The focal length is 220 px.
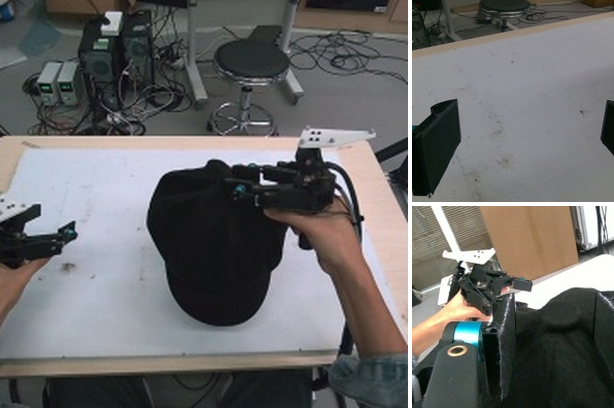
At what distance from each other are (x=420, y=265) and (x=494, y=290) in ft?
8.321

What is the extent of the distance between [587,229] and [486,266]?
1.779 metres

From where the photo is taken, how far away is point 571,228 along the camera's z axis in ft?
6.063

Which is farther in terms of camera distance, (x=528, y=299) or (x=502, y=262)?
(x=502, y=262)

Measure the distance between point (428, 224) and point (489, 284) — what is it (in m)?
2.429

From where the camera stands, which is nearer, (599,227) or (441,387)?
(441,387)

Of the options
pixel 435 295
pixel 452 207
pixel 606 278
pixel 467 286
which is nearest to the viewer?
pixel 467 286

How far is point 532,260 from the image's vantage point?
6.276 ft

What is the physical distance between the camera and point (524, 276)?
1972 mm

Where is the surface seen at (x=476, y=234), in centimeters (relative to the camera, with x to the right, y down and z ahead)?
(-42.2, -85.3, 264.1)

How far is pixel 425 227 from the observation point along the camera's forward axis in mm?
2522

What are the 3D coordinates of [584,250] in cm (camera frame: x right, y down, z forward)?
(67.0, -52.4, 202.2)

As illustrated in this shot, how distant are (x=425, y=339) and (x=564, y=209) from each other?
1667 millimetres

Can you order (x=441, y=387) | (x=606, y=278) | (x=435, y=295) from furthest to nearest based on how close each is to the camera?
(x=435, y=295) > (x=606, y=278) > (x=441, y=387)

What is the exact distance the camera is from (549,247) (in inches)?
74.45

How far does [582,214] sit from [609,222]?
0.236 meters

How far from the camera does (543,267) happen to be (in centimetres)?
196.7

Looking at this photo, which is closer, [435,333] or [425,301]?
[435,333]

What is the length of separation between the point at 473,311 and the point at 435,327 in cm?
9.0

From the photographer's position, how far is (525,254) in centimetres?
187.9

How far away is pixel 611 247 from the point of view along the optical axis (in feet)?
6.638

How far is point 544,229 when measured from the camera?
180.7 cm

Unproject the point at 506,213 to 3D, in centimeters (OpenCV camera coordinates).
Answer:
(-4.8, -71.6, 170.2)
